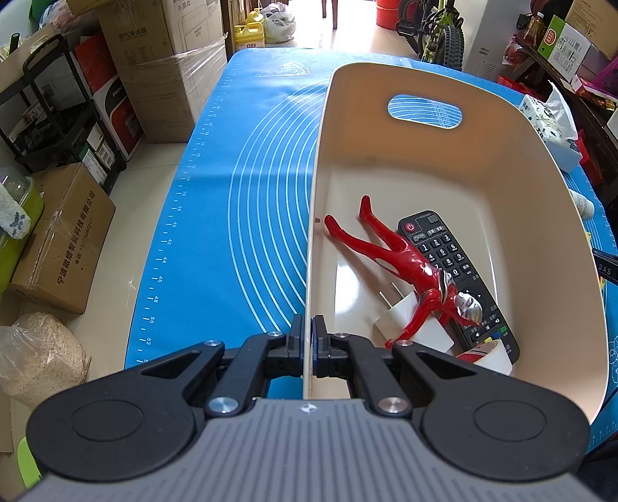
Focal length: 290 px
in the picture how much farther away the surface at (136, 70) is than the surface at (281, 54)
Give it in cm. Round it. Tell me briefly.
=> About 22 centimetres further away.
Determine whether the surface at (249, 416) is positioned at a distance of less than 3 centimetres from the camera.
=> no
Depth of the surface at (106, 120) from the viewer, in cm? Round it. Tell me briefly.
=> Depth: 73 centimetres.
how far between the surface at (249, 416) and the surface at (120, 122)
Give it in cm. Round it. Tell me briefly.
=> It's about 113 centimetres.
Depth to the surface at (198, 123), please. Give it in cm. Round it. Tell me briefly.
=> I'd estimate 34 centimetres.
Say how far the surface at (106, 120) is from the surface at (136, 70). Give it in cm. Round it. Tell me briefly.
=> About 21 centimetres apart.
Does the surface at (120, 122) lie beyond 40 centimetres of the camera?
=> yes
